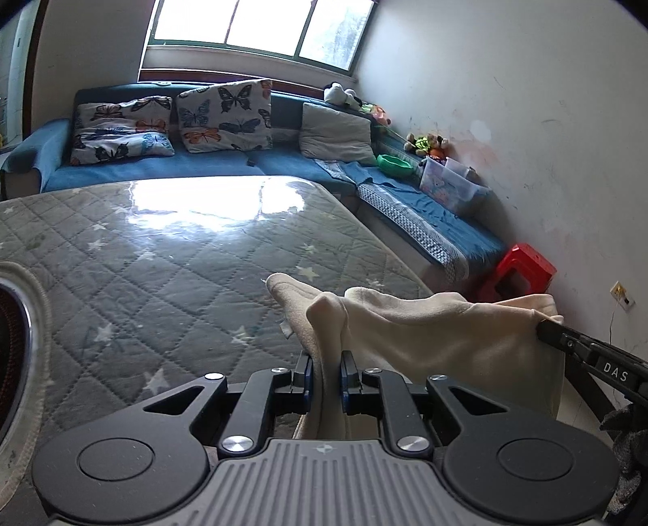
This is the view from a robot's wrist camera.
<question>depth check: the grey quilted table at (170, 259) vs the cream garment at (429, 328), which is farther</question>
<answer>The grey quilted table.</answer>
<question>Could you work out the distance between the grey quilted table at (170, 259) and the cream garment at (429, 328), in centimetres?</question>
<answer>27.3 centimeters.</answer>
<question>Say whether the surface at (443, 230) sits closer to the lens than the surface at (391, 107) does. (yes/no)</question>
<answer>Yes.</answer>
